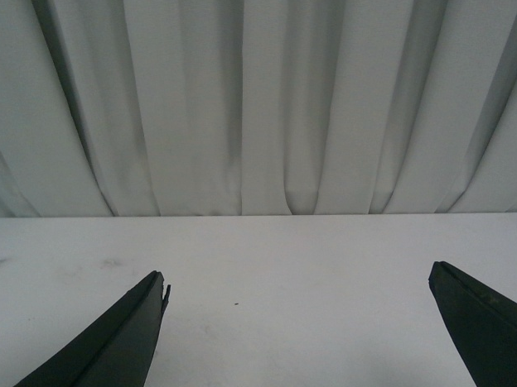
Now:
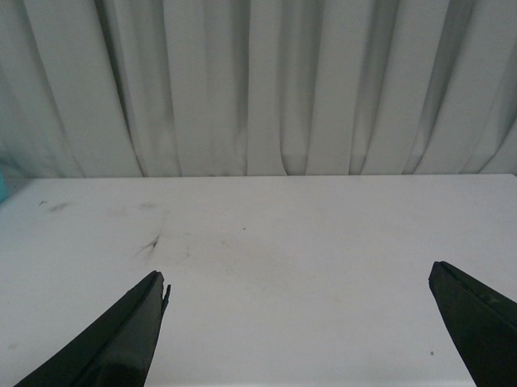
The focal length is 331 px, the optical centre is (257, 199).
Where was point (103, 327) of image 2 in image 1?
on the gripper
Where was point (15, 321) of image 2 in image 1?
[15, 321]
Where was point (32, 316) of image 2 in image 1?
[32, 316]
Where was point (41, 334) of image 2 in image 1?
[41, 334]
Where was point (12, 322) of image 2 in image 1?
[12, 323]
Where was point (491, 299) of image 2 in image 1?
on the gripper
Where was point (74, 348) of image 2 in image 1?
on the gripper
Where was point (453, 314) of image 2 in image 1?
on the gripper
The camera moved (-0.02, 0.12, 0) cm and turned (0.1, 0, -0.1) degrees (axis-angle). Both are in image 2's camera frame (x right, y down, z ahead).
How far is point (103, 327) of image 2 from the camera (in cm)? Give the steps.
In image 1: it moves with the camera, so can't triangulate
Estimated depth ≈ 7.4 cm
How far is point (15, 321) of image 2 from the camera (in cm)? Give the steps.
In image 1: (15, 321)
Lens distortion: small
Corrected for the turn = (15, 321) rotated by (-0.1, 0, 0.1) degrees = (15, 321)
Parallax in x = 15 − 15 = 0 px, too small to triangulate
Estimated depth ≈ 40.4 cm
